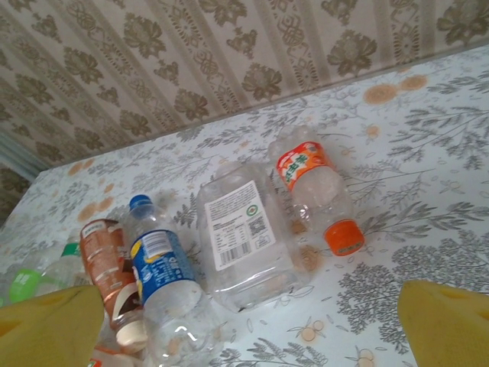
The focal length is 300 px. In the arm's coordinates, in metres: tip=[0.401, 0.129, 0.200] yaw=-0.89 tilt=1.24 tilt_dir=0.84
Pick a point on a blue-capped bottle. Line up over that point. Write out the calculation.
Blue-capped bottle: at (161, 267)
Going straight down, the gripper lands: below the picture
Offset right in the picture: about -0.150 m
Offset up in the picture: about 0.102 m
Picture right, in the arm's axes = (cos(yaw), sin(yaw)) = (cos(-0.89), sin(-0.89)) = (0.629, -0.777)
Picture up, in the arm's axes = (-sin(yaw), cos(yaw)) = (0.777, 0.629)
Move = offset right * picture right + offset up * picture up = -0.150 * (0.629, -0.777) + 0.102 * (0.777, 0.629) = (-0.015, 0.181) m
New position = tip + move = (0.401, 0.129) + (-0.015, 0.181) = (0.386, 0.310) m
Distance to move = sqrt((-0.015)^2 + 0.181^2) = 0.182 m
Lined up before moving (within 0.02 m)? 0.182 >= 0.02, so no
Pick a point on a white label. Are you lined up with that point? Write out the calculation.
White label: at (241, 230)
Going straight down, the gripper lands: below the picture
Offset right in the picture: about -0.067 m
Offset up in the picture: about 0.125 m
Picture right, in the arm's axes = (cos(yaw), sin(yaw)) = (cos(-0.89), sin(-0.89)) = (0.629, -0.777)
Picture up, in the arm's axes = (-sin(yaw), cos(yaw)) = (0.777, 0.629)
Move = offset right * picture right + offset up * picture up = -0.067 * (0.629, -0.777) + 0.125 * (0.777, 0.629) = (0.055, 0.131) m
New position = tip + move = (0.401, 0.129) + (0.055, 0.131) = (0.456, 0.260) m
Distance to move = sqrt(0.055^2 + 0.131^2) = 0.142 m
Lined up (within 0.02 m)? 0.142 >= 0.02, so no
